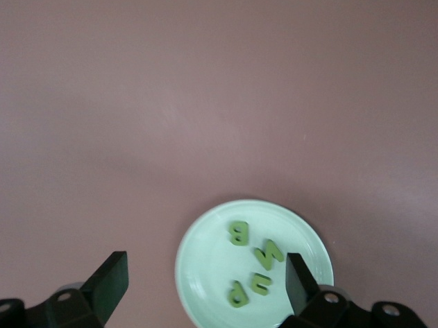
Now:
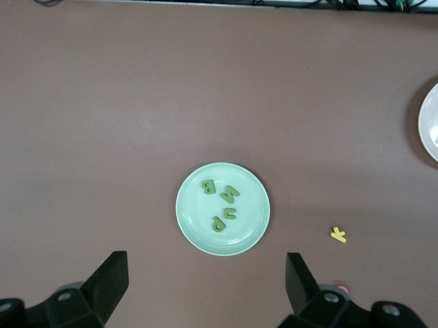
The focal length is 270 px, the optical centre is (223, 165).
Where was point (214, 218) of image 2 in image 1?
[234, 284]
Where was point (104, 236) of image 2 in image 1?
[66, 257]
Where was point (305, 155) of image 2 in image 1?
[410, 228]
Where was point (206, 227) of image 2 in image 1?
[218, 292]
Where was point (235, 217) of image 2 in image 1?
[268, 292]
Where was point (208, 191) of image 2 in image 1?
[237, 240]
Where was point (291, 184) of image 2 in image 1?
[374, 267]
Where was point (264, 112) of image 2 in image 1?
[360, 141]
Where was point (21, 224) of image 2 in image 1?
out of view
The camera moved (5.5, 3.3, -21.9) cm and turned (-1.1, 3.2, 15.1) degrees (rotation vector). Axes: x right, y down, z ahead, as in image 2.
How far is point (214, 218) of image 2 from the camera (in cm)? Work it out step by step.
Match in image 1: (234, 284)
Lens distortion: small
With the camera's turn undone = (234, 284) rotated by (1.1, -3.2, -15.1) degrees = (249, 273)
Parallax in y = 273 − 218 = 55 px
Pixels from centre = 273 − 165 = 108 px
Depth = (focal length × move down − pixels from centre × move ahead) / parallax = (270 × 3.3 − 108 × (-21.9)) / 55 = (891 − (-2365.2)) / 55 = 3256.2 / 55 = 59.2 cm
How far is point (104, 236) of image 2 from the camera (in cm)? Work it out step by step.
Match in image 1: (66, 257)
Lens distortion: small
With the camera's turn undone = (66, 257) rotated by (1.1, -3.2, -15.1) degrees = (77, 295)
Parallax in y = 295 − 236 = 59 px
Pixels from centre = 295 − 165 = 130 px
Depth = (focal length × move down − pixels from centre × move ahead) / parallax = (270 × 3.3 − 130 × (-21.9)) / 59 = (891 − (-2847)) / 59 = 3738 / 59 = 63.4 cm
